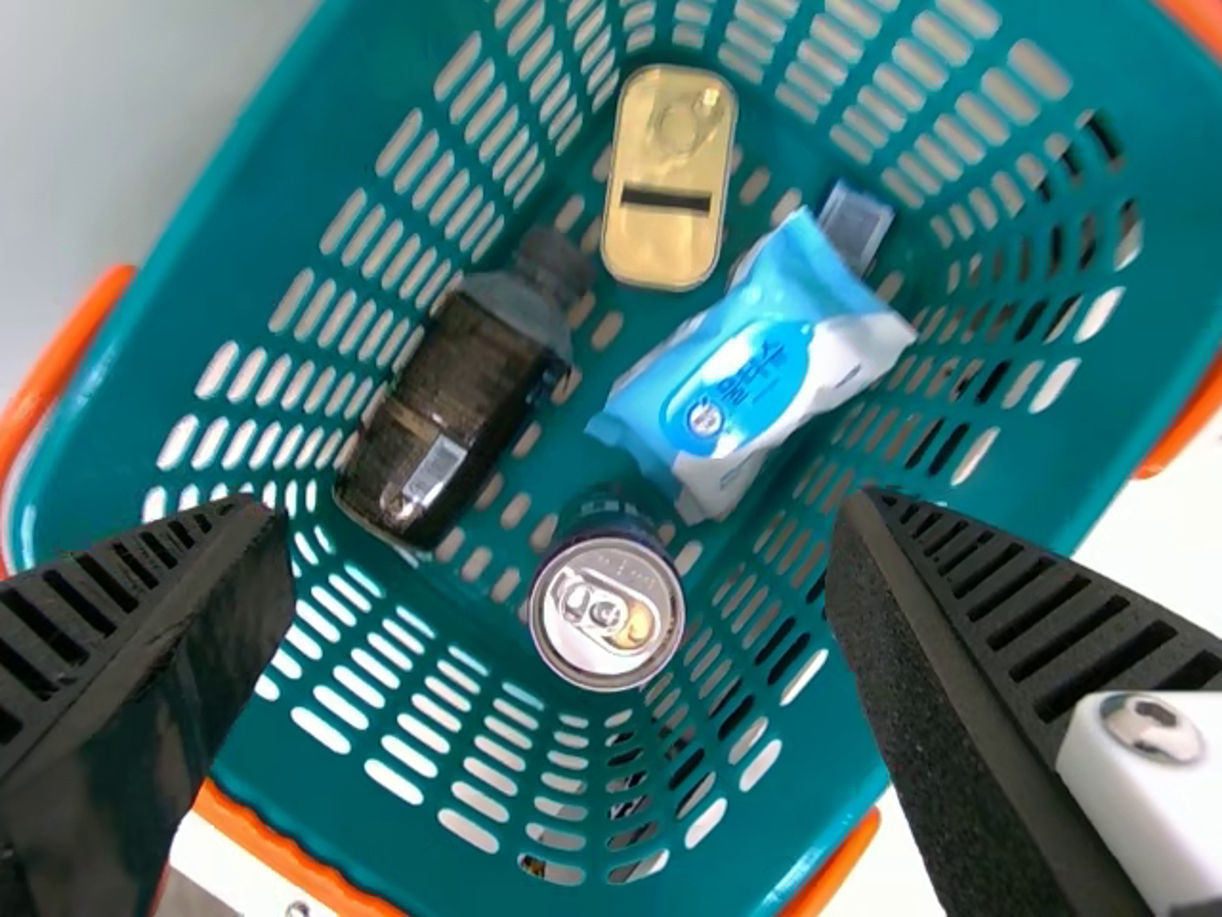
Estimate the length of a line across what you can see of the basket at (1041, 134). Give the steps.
Real span ≈ 31.2 cm
Edge pixels: (31, 458), (1138, 458)
Apparent span = 1138 - 31 = 1107 px
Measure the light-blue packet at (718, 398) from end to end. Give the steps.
Real span ≈ 14.0 cm
Edge pixels: (641, 468), (856, 277)
Apparent span = √((856 - 641)² + (468 - 277)²) = 288 px
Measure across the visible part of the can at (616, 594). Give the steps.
Real span ≈ 5.3 cm
Edge pixels: (543, 563), (681, 623)
Apparent span = √((681 - 543)² + (623 - 563)²) = 150 px
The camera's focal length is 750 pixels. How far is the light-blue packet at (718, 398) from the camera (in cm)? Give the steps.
Distance = focal length × real span / apparent span = 750 × 14.0 / 288 = 36.5 cm
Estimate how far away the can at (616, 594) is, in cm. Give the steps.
Distance = focal length × real span / apparent span = 750 × 5.3 / 150 = 26.5 cm
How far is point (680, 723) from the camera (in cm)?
32.9
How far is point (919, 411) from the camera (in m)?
0.32
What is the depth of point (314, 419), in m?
0.33
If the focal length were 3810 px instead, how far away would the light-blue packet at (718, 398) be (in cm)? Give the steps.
Distance = focal length × real span / apparent span = 3810 × 14.0 / 288 = 185.2 cm
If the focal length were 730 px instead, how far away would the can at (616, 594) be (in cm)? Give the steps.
Distance = focal length × real span / apparent span = 730 × 5.3 / 150 = 25.8 cm
